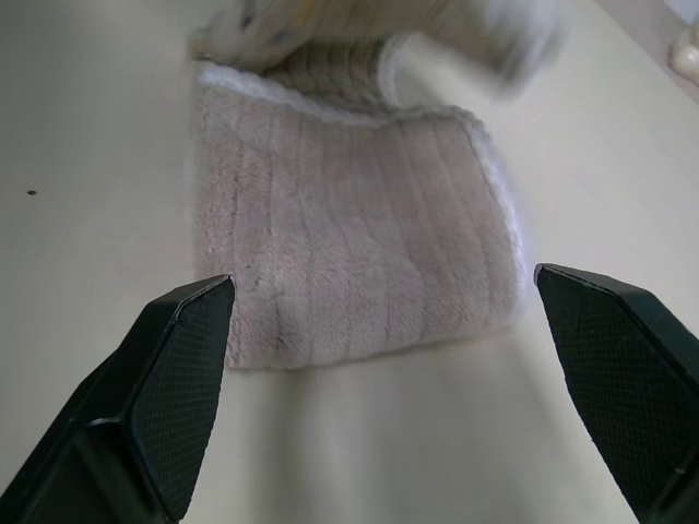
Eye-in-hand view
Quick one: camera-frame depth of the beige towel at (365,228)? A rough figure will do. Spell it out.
sixteen centimetres

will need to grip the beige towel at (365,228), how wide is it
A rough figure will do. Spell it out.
twelve centimetres

